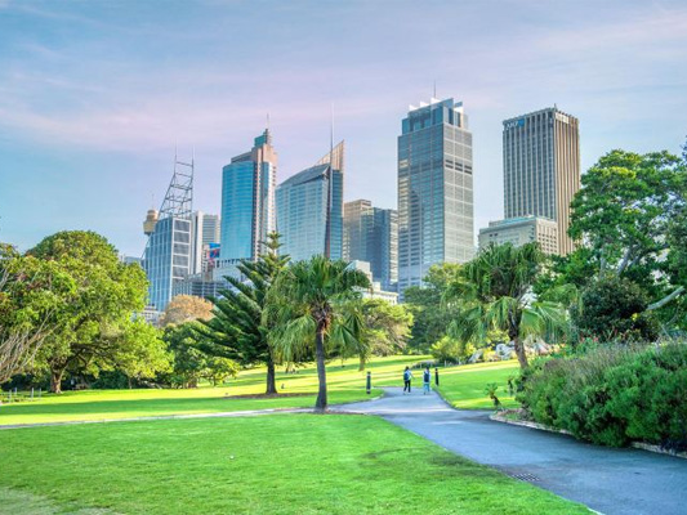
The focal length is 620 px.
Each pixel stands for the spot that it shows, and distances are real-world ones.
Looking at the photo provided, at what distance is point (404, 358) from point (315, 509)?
209 ft

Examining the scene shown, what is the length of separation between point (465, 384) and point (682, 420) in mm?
22203

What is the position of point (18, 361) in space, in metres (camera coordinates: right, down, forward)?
(-17.18, 5.49, 32.22)

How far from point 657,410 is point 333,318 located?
12066 millimetres

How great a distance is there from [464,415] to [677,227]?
25.6 feet

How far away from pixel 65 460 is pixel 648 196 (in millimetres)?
31659

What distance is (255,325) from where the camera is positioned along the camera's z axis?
34.5 m

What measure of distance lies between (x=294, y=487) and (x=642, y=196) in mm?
30622

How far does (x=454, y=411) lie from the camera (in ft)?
64.5

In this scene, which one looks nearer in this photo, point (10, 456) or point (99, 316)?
point (10, 456)

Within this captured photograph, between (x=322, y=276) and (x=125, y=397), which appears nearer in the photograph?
(x=322, y=276)

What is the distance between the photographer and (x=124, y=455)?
9830 millimetres

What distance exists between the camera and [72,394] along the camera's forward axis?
3789 cm

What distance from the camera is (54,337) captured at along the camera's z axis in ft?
107

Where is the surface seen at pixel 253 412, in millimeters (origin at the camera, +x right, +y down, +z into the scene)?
(-2925, 5032, 19893)

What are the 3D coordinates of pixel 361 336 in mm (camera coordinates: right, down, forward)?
(596, 2635, 20487)

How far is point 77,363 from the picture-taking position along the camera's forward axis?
40308 millimetres

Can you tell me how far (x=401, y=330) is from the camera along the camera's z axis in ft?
237

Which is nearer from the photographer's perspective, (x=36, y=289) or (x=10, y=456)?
(x=10, y=456)

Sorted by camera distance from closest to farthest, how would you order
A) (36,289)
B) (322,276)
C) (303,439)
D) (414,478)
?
(414,478) → (303,439) → (322,276) → (36,289)

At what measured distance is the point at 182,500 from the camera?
6.51 m

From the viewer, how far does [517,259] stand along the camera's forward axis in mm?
20712

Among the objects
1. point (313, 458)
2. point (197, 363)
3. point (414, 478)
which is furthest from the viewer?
point (197, 363)
